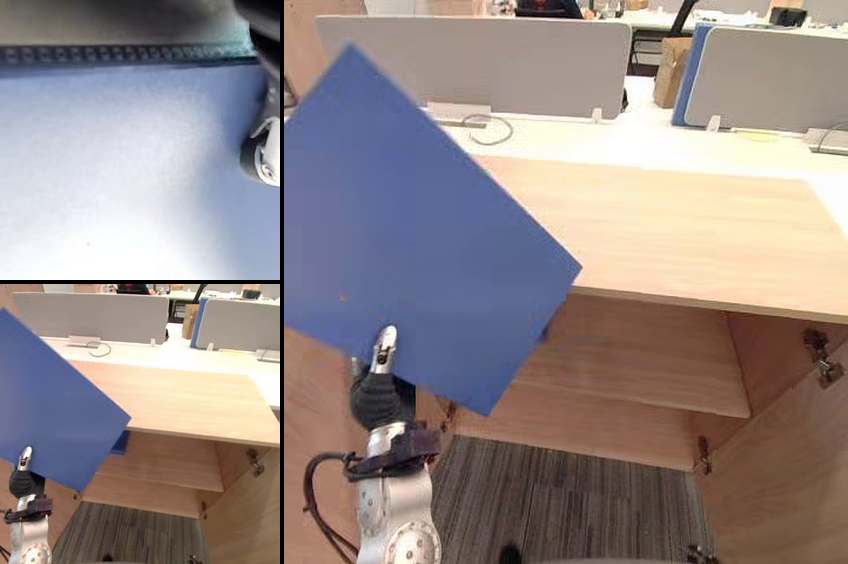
(1) what is distance between point 16,62 and the folder @ 39,194
Solution: 4cm.
(2) What's the distance from my viewpoint to point 22,163?
Solution: 8cm.
(3) Depth of point 269,231 minus depth of the folder @ 39,194?
Solution: 6cm.
